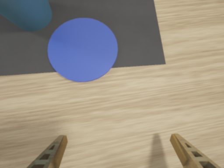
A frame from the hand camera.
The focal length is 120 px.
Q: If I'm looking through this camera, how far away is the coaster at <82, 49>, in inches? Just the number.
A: 6.4
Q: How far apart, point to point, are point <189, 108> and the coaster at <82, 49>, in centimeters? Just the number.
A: 15.6
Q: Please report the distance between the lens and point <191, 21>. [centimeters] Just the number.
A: 18.5
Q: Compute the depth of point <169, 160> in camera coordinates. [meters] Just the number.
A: 0.143
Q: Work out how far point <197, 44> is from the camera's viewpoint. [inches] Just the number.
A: 7.0
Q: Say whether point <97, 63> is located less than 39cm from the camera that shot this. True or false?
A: True
